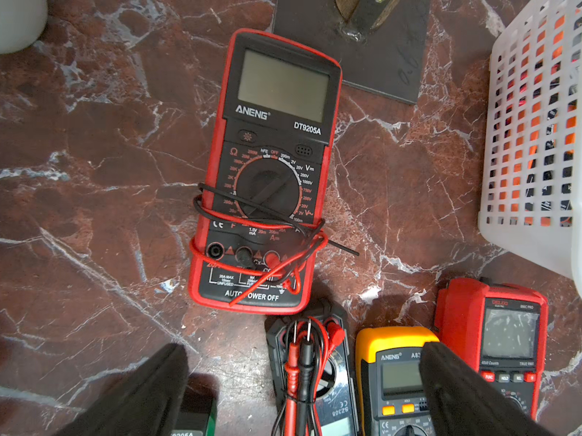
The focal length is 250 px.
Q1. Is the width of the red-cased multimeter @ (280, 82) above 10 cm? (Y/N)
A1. N

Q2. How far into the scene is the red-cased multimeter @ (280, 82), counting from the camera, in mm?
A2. Approx. 174 mm

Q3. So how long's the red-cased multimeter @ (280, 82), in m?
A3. Approx. 0.184 m

